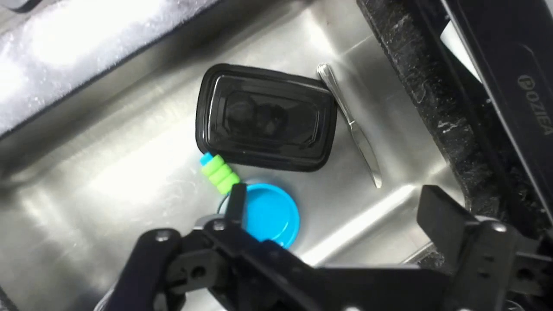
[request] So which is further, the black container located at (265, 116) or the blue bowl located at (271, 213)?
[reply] My answer is the blue bowl.
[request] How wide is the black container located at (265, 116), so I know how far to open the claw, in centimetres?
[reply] Something like 14.5 centimetres.
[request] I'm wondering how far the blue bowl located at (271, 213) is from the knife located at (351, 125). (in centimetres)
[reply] roughly 19.5 centimetres
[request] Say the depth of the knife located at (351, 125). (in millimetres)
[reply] Around 520 millimetres.
